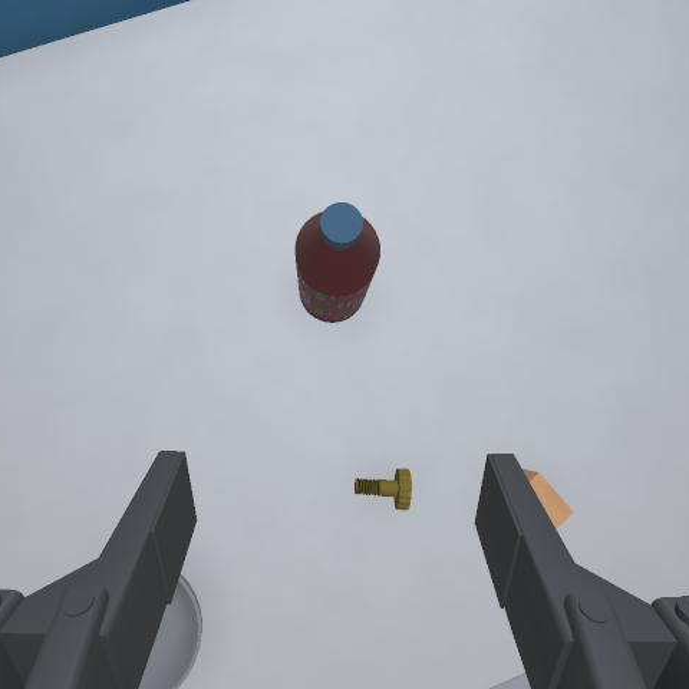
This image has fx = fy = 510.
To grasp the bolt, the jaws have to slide right.
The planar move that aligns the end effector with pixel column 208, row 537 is 4.8 inches to the left and 12.3 inches down.
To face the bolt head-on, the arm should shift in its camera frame down.
